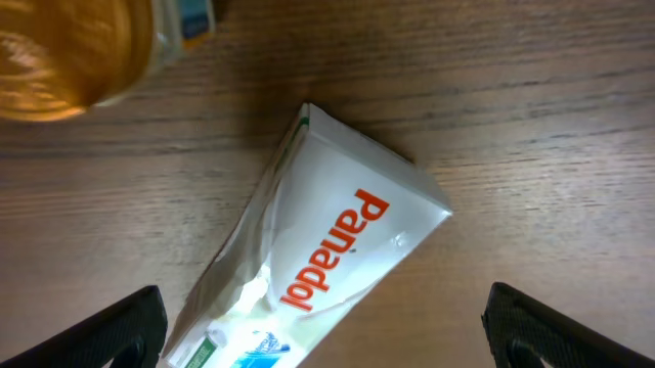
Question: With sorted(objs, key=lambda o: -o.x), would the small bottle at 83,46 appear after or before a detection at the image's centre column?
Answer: after

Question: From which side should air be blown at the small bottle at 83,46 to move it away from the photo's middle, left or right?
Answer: right

